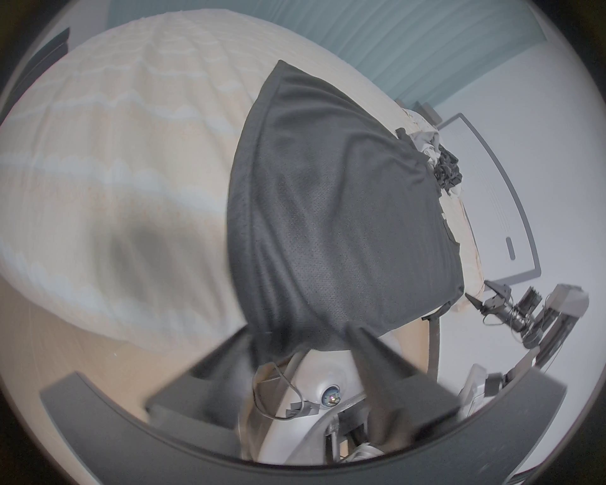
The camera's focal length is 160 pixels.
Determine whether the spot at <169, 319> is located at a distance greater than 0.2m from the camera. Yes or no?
No
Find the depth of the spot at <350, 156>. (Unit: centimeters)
19.3cm
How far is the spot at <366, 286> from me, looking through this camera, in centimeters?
13.9cm
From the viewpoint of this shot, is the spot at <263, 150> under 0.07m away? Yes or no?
No
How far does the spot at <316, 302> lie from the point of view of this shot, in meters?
0.109m
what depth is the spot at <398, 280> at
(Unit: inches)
6.8in
